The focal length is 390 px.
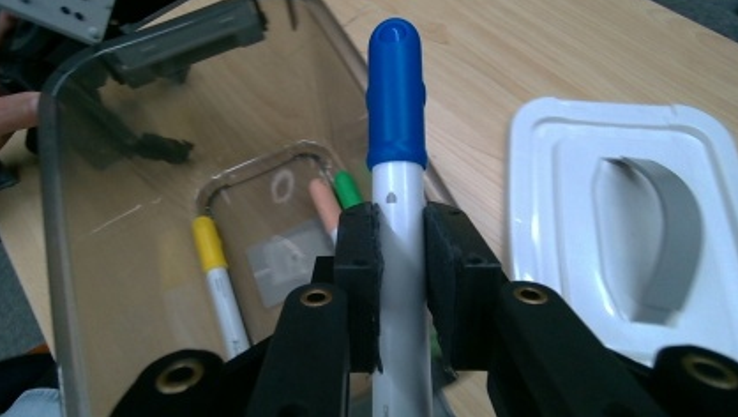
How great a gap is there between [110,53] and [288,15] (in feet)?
0.34

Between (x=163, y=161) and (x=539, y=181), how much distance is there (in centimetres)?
30.0

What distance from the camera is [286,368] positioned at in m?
0.05

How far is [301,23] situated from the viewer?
0.23m

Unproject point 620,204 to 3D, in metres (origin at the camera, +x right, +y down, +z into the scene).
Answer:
(0.184, -0.003, 0.281)

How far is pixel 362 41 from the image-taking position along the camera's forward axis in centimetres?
38.1

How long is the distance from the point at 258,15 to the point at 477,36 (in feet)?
0.75

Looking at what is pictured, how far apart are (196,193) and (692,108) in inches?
16.21

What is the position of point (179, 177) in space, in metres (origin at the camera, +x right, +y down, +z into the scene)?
(-0.162, -0.026, 0.325)

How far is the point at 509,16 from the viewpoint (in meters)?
0.38

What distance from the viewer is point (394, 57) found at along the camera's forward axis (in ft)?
0.38

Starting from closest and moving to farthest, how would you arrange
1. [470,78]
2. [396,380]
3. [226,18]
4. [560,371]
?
[560,371], [396,380], [226,18], [470,78]

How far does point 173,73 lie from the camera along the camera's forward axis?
0.24m

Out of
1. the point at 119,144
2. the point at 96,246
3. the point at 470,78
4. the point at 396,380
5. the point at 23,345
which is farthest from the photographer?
the point at 23,345

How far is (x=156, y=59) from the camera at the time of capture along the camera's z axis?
0.753 feet

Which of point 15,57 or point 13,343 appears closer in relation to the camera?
point 15,57

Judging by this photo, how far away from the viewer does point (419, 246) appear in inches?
3.75

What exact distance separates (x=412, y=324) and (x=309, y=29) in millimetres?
202

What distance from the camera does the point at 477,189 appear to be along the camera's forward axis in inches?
11.95

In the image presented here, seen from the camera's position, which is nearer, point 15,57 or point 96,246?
point 96,246

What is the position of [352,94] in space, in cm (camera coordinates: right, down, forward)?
(-0.9, -6.3, 21.1)

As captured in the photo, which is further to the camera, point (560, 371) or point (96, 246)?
point (96, 246)

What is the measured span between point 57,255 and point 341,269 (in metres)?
0.15
